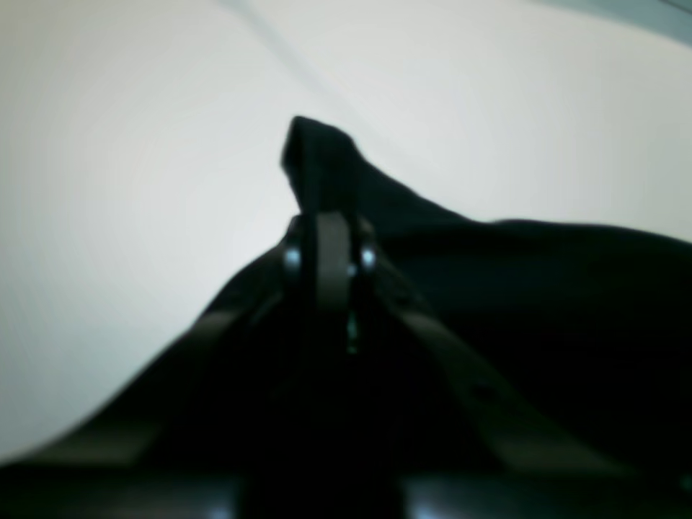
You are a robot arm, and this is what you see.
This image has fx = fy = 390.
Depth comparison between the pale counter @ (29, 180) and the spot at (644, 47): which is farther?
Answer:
The spot at (644, 47).
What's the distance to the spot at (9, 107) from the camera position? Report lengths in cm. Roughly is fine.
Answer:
26 centimetres.
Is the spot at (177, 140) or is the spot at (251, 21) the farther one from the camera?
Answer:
The spot at (251, 21).
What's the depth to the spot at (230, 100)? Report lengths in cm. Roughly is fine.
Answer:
28 centimetres.
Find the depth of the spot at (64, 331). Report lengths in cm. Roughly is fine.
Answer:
20 centimetres.
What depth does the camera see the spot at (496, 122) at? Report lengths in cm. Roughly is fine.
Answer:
30 centimetres.
